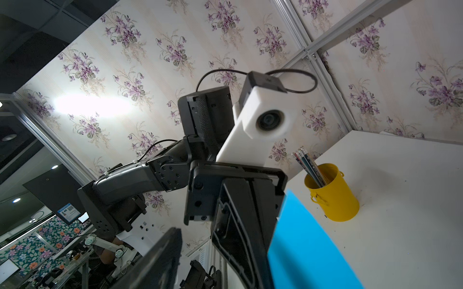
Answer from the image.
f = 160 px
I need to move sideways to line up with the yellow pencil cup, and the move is 10.0 inches to the right.
